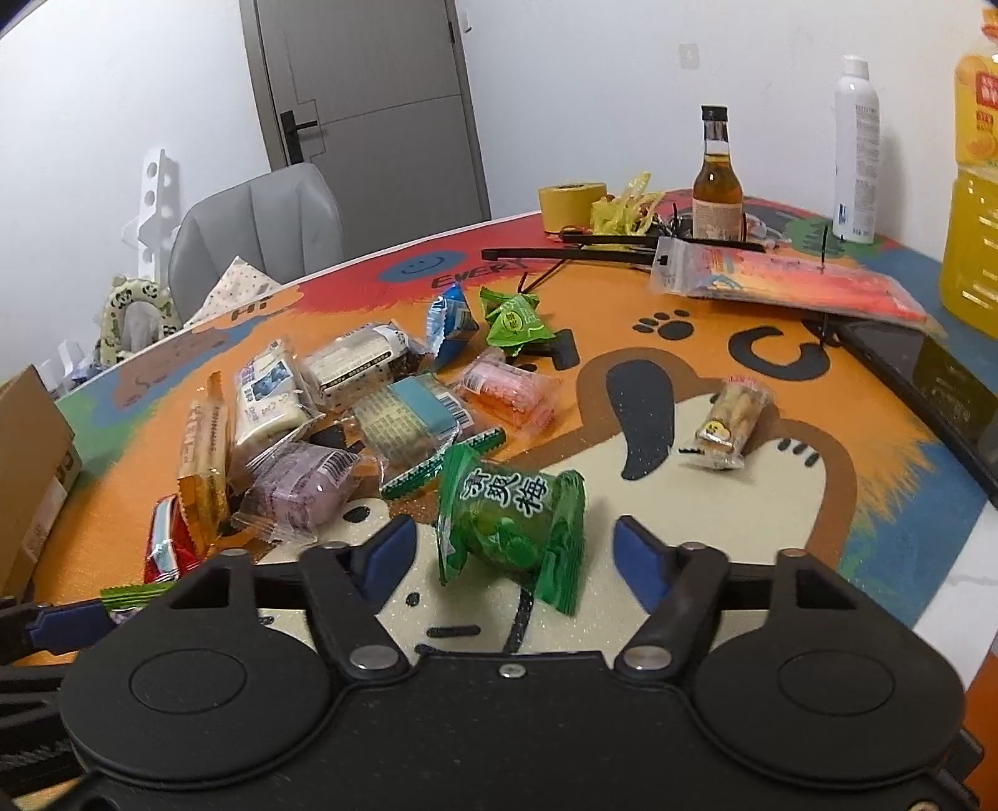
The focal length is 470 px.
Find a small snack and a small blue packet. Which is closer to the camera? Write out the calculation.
Small snack: at (514, 519), depth ≈ 14.5 cm
Small blue packet: at (452, 325), depth ≈ 27.8 cm
Depths: 14.5 < 27.8
Closer: small snack
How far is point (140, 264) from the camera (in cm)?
137.1
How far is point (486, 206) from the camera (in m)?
1.978
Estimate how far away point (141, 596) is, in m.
0.137
